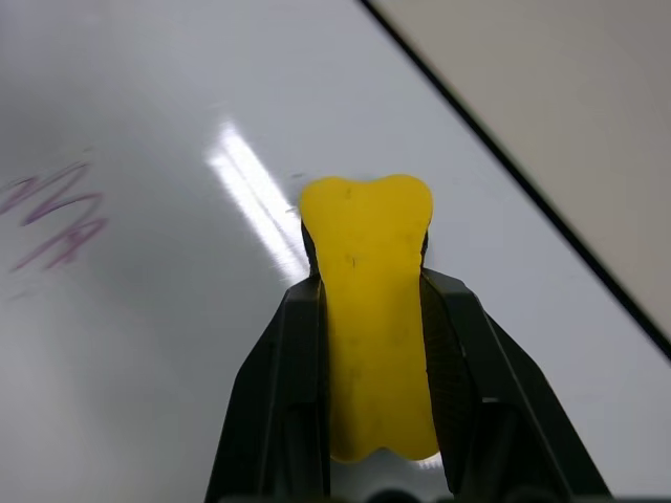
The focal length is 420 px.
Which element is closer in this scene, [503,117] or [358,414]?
[358,414]

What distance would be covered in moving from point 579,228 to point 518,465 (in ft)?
0.297

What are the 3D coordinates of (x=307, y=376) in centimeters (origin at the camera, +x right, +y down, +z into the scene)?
(-0.3, 1.9, 6.4)

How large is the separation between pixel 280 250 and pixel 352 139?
4.3 cm

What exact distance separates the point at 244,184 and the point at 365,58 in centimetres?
6.2

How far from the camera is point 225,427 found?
2.37 inches

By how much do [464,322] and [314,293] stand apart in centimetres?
2.9

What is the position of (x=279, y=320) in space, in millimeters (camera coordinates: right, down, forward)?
(-9, 13, 76)

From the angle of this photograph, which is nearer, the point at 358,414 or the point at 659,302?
the point at 358,414

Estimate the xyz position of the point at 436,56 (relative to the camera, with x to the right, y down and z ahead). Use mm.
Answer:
(38, -69, 145)

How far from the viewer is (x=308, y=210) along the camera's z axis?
102 millimetres

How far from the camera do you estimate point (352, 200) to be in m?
0.103

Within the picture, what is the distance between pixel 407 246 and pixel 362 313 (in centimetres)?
1.9

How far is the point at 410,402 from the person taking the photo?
8.6cm

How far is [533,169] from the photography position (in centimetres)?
13.3

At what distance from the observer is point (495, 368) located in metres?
0.065

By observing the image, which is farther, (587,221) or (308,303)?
(587,221)

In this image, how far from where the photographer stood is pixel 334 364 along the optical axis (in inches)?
3.43

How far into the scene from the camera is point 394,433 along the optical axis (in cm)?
8.4

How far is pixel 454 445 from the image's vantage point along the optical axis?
7.0 centimetres
